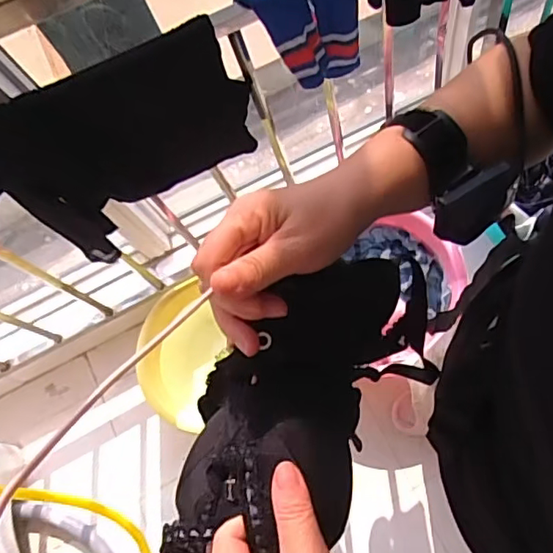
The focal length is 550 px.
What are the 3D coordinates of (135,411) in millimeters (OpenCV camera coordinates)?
(-354, 344, 1543)

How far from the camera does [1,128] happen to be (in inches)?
32.87

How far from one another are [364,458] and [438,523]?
229 mm

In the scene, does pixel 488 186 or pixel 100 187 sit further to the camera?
pixel 100 187

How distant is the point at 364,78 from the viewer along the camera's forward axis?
1625 millimetres

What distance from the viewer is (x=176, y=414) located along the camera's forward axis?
1.35m

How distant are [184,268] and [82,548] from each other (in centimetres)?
70.8

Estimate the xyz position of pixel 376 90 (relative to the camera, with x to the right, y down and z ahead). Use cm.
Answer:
(31.2, -57.7, 165.1)

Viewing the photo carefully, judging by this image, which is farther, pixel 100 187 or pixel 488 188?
pixel 100 187

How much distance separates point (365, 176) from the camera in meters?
0.34

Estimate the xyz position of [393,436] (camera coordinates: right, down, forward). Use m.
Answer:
(0.298, 0.398, 1.385)

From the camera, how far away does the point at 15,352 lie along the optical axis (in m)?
1.41

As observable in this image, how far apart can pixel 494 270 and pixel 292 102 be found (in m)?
1.20

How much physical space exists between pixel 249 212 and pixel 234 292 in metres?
0.05

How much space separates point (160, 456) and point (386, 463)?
0.56m

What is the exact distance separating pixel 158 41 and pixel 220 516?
2.159ft

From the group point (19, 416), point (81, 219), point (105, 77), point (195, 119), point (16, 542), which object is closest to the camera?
point (105, 77)

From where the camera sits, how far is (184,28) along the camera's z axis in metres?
0.78

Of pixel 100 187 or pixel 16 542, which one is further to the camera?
pixel 16 542

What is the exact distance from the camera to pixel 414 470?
1.34 metres

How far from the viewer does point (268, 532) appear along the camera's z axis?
31.3 centimetres

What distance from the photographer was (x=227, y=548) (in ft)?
1.01

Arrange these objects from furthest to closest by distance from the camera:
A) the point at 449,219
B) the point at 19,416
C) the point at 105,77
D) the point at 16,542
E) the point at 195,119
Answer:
the point at 19,416 → the point at 16,542 → the point at 195,119 → the point at 105,77 → the point at 449,219
